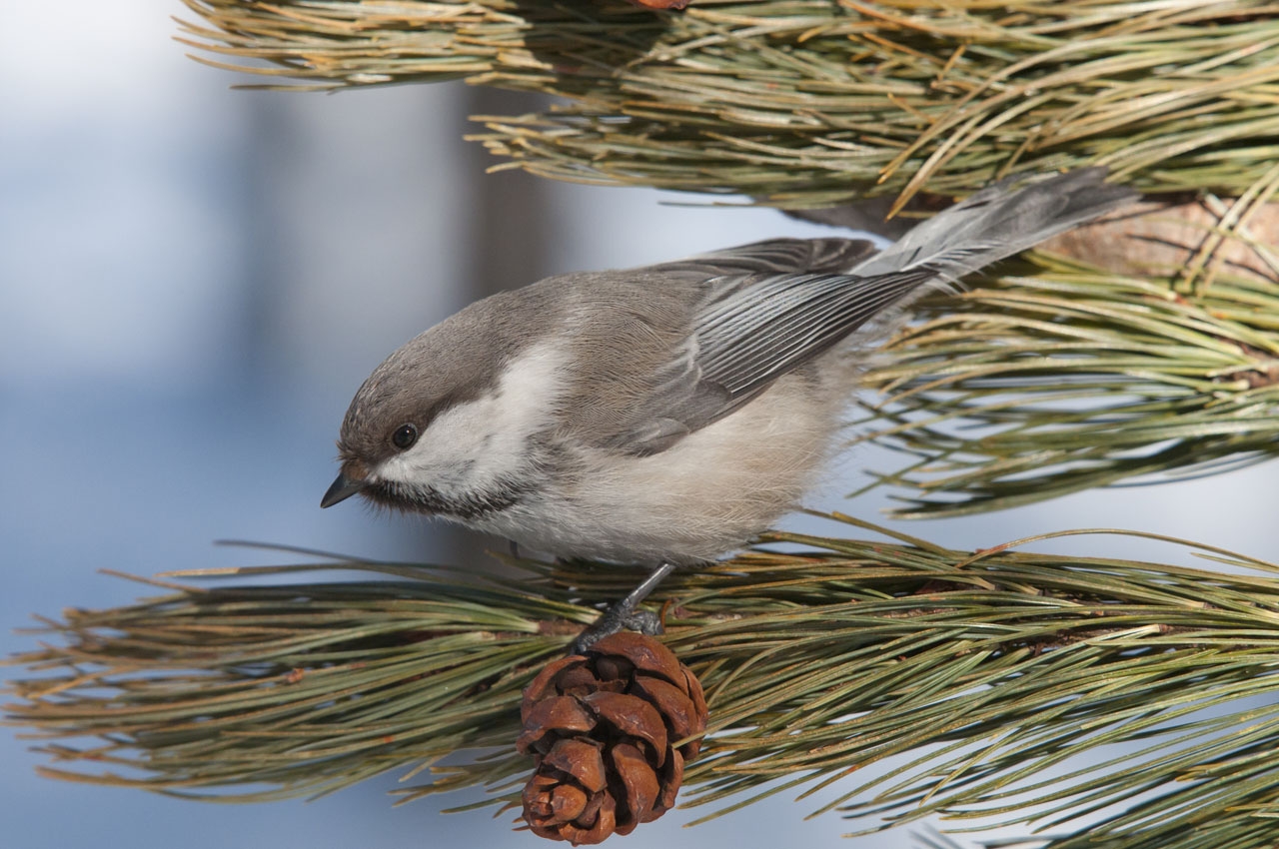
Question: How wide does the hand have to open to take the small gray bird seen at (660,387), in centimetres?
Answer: 4.6 centimetres

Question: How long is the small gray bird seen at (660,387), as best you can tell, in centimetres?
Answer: 13.2 centimetres

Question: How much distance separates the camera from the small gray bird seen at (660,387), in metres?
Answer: 0.231 metres

